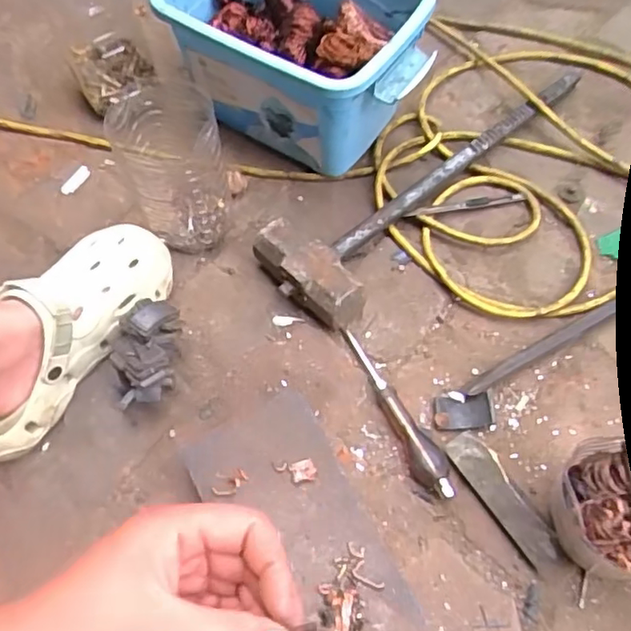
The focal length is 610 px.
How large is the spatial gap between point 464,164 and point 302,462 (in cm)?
39.5

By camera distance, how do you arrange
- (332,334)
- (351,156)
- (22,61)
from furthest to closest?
(22,61) > (351,156) > (332,334)

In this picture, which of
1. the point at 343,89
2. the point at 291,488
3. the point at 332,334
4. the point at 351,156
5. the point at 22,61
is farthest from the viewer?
the point at 22,61

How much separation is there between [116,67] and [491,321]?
530 millimetres

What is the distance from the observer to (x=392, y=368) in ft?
2.036

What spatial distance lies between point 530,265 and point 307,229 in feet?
0.810

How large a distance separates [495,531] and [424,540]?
0.064 m

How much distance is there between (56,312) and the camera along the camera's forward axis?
55.0cm

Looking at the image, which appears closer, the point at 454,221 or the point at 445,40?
the point at 454,221

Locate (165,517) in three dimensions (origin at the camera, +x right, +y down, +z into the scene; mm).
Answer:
(-66, 89, 268)

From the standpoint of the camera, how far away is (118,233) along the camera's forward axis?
0.631 meters

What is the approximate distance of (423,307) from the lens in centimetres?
64.3

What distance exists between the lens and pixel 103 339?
618mm

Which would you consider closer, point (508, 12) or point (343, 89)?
point (343, 89)

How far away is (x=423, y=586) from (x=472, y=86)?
0.584m

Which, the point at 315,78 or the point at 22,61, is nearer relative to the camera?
the point at 315,78

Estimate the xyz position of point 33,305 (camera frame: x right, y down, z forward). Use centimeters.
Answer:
(-25.3, -0.9, 54.7)

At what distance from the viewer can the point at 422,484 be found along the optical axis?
57.1 cm

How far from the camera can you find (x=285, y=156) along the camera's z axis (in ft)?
2.391

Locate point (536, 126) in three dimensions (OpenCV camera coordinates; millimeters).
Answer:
(263, -225, 725)

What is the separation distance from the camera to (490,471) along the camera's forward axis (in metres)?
0.560

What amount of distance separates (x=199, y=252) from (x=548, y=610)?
48.9cm

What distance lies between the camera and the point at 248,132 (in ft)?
2.422
